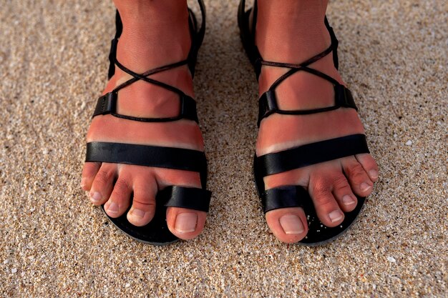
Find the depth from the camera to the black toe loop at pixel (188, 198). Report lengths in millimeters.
Close to 457 mm.
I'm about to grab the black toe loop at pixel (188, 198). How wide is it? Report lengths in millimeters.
16 mm wide.
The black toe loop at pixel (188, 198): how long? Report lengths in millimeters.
37 mm or so.
